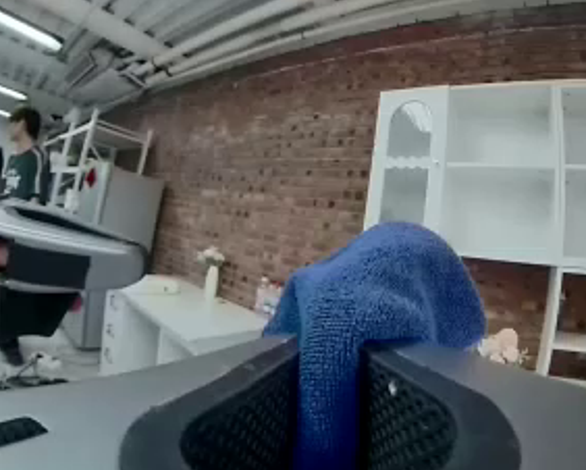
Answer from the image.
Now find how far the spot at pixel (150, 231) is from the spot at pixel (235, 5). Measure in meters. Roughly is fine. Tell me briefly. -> As the crow flies, the spot at pixel (235, 5) to the spot at pixel (150, 231) is 2.0m.
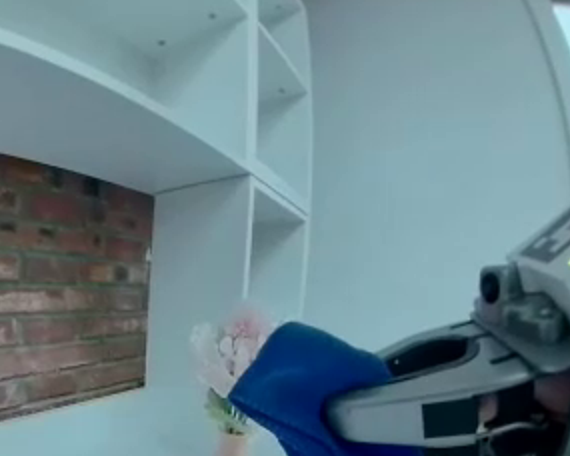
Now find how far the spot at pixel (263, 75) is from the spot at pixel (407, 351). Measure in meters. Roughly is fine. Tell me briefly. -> As the crow flies, the spot at pixel (407, 351) to the spot at pixel (263, 75) is 0.7m.
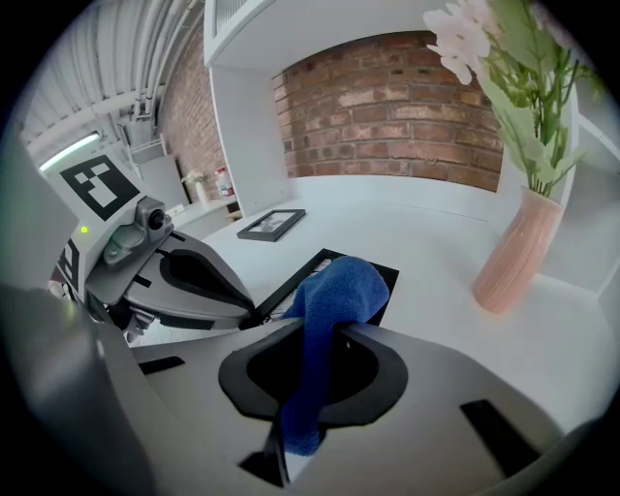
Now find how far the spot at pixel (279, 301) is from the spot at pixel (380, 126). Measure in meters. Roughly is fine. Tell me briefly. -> As the crow flies, the spot at pixel (380, 126) to the spot at pixel (279, 301) is 0.5m.
